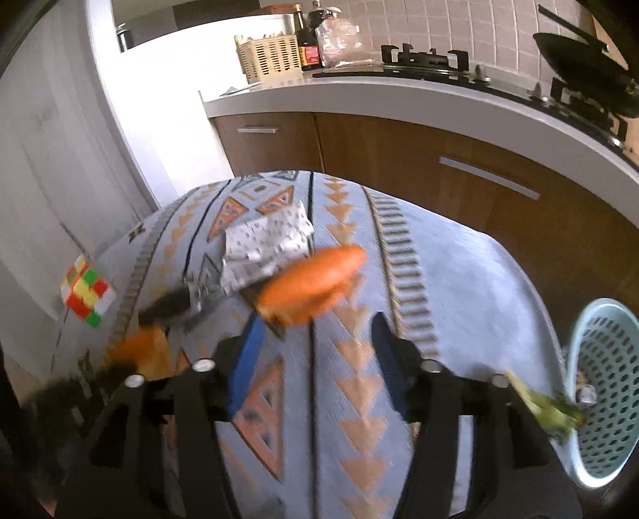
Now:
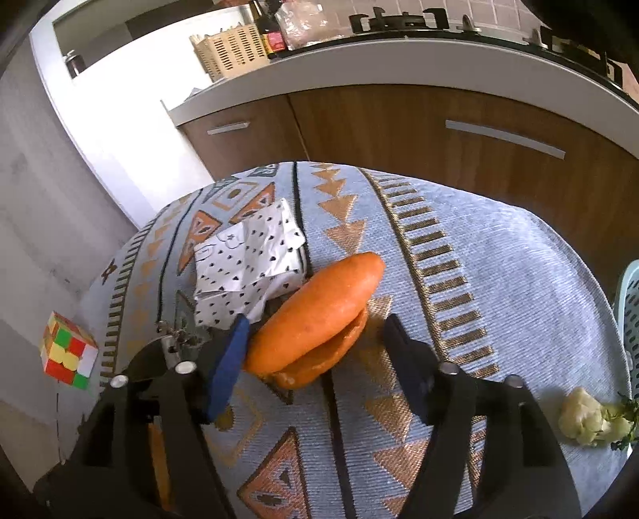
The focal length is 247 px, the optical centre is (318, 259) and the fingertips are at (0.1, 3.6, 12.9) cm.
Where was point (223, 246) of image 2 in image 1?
[250, 231]
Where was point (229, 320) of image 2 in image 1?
[247, 279]
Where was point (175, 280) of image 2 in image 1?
[204, 246]
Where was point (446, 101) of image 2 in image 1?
[443, 139]
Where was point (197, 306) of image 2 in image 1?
[223, 268]
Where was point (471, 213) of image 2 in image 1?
[437, 230]
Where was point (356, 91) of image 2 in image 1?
[371, 120]
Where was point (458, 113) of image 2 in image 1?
[451, 151]
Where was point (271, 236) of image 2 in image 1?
[288, 223]
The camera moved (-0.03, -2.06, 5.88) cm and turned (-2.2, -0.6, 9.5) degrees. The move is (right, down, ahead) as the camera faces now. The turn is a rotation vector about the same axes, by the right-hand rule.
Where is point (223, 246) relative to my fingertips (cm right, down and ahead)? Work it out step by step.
Match in image 1: (250, 231)
Lens distortion: small
Corrected for the turn = (250, 231) rotated by (2.2, 0.6, -9.5) degrees = (248, 233)
Shift in x = 248 − 223 = 25 px
Pixels from centre = 248 − 318 = -70 px
Depth = (focal length × move right − pixels from centre × move ahead) / shift = (247 × (-0.03) − (-70) × 5.88) / 25 = (-7.41 − (-411.6)) / 25 = 404.19 / 25 = 16.2 cm
Right of the camera ≈ -6.6 cm
Down from the camera ≈ -0.9 cm
Offset = (right, down, depth) − fingertips = (-6.6, -0.9, 16.2) − (0.1, 3.6, 12.9) = (-6.7, -4.5, 3.3) cm
Between the fingers? no
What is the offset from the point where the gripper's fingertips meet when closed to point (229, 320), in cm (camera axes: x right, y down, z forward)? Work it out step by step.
Match in image 1: (247, 279)
Lens distortion: too large to triangulate
Depth by eye ≈ 13.6 cm
Right of the camera ≈ -5.2 cm
Down from the camera ≈ 3.6 cm
Offset = (right, down, depth) − fingertips = (-5.2, 3.6, 13.6) − (0.1, 3.6, 12.9) = (-5.3, 0.0, 0.7) cm
Between the fingers? no
